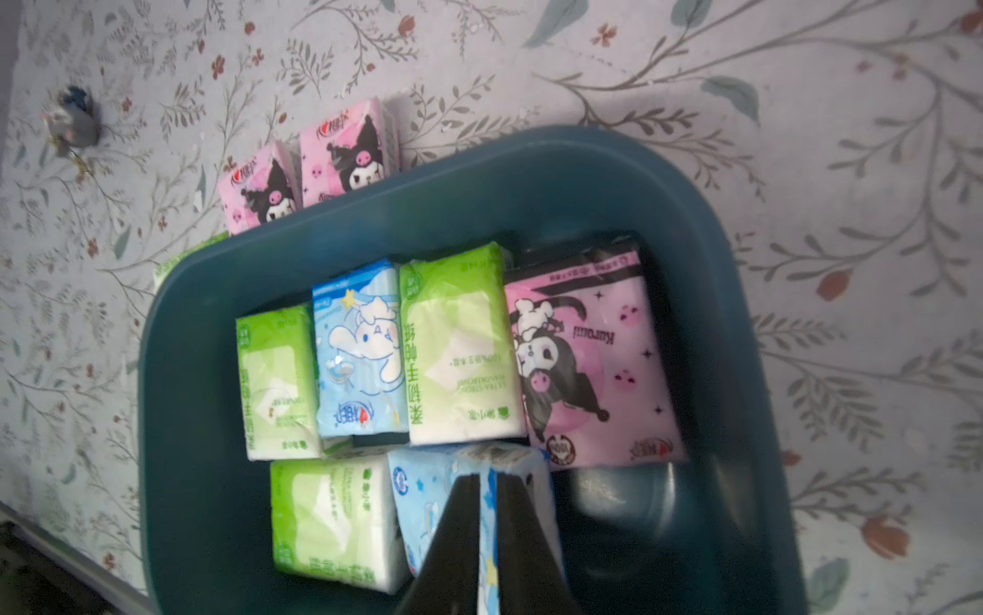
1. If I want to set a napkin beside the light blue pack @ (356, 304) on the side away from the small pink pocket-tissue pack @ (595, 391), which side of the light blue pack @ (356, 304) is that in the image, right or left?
left
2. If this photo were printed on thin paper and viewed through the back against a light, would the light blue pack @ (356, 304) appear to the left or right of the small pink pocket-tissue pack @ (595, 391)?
right
